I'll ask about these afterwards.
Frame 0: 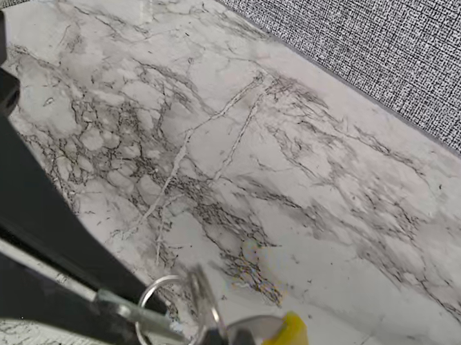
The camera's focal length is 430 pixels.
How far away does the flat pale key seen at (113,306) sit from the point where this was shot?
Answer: 12 centimeters.
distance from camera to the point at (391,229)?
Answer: 47 centimeters.
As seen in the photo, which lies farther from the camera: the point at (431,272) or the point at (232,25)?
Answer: The point at (232,25).
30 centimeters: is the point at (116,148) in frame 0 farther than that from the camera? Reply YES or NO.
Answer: YES.
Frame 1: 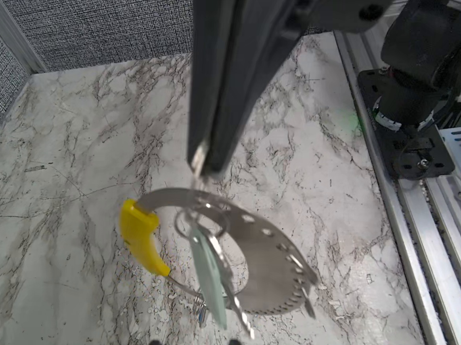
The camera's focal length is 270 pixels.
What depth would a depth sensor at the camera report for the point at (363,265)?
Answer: 32 centimeters.
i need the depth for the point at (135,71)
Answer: 59 centimeters.
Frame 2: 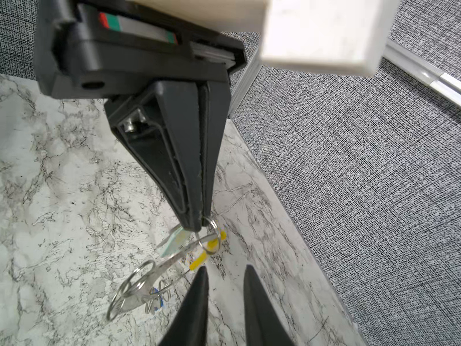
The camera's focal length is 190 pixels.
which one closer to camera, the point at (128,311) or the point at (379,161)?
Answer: The point at (128,311).
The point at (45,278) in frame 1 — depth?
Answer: 33 centimeters.
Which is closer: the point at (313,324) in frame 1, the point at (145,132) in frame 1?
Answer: The point at (313,324) in frame 1.
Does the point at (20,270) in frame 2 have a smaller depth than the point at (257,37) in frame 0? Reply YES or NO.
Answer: YES.
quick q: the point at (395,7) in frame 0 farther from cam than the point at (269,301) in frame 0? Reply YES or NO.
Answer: YES.
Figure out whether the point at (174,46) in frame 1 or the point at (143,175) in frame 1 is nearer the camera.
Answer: The point at (143,175) in frame 1.
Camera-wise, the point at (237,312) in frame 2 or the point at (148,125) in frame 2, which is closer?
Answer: The point at (148,125) in frame 2.
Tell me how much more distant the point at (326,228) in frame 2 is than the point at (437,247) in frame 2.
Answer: 17 centimeters.
